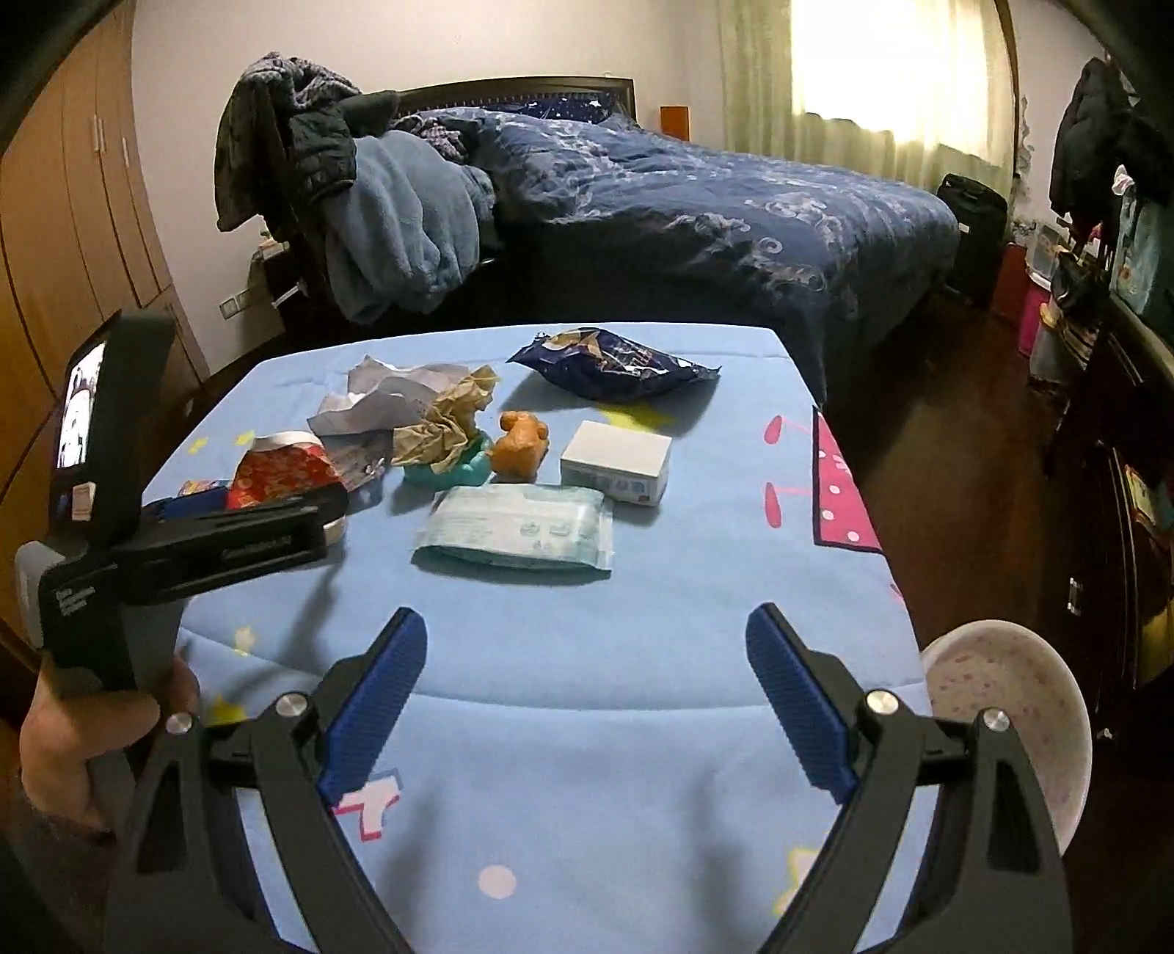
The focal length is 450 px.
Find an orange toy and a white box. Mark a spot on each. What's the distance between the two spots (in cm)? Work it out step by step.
Orange toy: at (522, 441), depth ≈ 23.3 cm
White box: at (617, 463), depth ≈ 21.7 cm
Offset across the image ≈ 5.0 cm
Depth offset = 23.3 - 21.7 = 1.6 cm
Straight-line distance = √(offset across the image² + depth offset²) = √(5.0² + 1.6²) = 5.2 cm
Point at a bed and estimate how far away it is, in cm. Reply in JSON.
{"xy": [734, 206], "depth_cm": 52.6}
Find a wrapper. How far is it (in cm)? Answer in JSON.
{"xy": [617, 364], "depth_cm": 29.8}
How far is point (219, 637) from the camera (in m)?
0.175
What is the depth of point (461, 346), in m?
0.374
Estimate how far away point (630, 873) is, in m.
0.108
